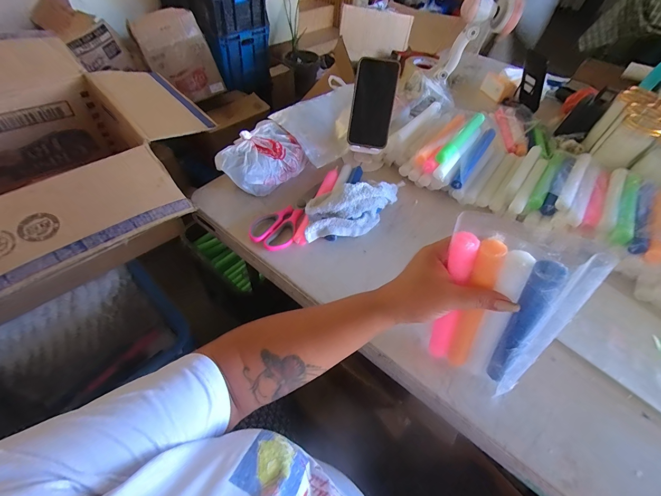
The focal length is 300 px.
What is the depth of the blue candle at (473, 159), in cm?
60.7
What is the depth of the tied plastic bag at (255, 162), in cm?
57.2
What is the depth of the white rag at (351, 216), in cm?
52.9
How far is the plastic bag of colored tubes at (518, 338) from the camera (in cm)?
31.2
